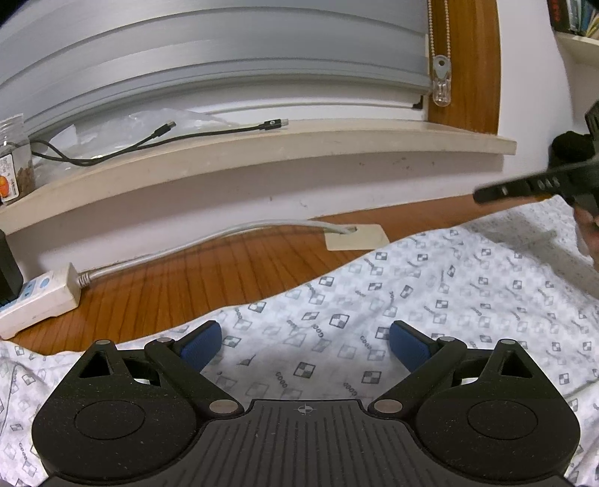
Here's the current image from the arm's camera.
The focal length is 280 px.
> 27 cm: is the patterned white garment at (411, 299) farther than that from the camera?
no
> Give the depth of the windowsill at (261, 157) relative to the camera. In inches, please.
9.3
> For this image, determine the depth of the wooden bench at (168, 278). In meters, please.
0.236
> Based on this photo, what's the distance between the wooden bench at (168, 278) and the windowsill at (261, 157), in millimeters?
139
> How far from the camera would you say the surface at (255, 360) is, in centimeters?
15.1
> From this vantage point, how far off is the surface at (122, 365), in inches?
2.7
